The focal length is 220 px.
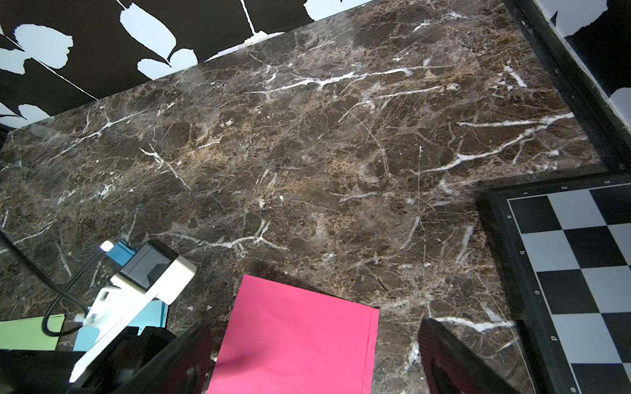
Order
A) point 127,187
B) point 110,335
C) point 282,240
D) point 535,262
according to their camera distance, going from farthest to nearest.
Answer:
1. point 127,187
2. point 282,240
3. point 535,262
4. point 110,335

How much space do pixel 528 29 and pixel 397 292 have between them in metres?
0.386

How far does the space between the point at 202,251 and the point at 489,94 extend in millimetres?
439

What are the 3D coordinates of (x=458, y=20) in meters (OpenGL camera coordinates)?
(0.226, 0.262, -0.341)

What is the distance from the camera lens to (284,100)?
1.227ft

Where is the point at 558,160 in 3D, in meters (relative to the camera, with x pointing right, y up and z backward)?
(0.276, 0.044, -0.247)

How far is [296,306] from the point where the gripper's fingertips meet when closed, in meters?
0.164

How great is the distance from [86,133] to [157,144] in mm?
217

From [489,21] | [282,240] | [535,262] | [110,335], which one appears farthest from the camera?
[489,21]

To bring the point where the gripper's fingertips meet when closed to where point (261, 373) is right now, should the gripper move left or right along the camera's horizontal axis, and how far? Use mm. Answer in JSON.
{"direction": "left", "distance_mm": 51}

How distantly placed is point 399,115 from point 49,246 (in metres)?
0.634

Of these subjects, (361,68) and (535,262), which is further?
(361,68)

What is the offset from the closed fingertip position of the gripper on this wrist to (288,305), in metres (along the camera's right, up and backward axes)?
(-0.027, -0.057, -0.152)

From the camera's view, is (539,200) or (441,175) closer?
(539,200)

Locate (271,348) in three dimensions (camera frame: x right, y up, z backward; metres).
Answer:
(-0.041, -0.141, -0.228)

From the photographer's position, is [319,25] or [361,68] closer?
[361,68]

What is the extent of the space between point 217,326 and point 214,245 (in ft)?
0.323

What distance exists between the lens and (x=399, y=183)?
0.281 metres

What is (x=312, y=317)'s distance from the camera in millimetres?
244

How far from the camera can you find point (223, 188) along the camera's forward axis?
0.346m

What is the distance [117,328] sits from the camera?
0.158 m

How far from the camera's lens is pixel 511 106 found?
278mm

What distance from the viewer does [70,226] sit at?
0.403 m

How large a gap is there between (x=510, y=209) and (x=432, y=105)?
0.528 ft

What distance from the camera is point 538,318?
187 millimetres

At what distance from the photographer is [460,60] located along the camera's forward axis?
0.317 m

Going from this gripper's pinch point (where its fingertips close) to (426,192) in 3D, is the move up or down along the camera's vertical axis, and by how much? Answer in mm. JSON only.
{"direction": "up", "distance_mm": 62}
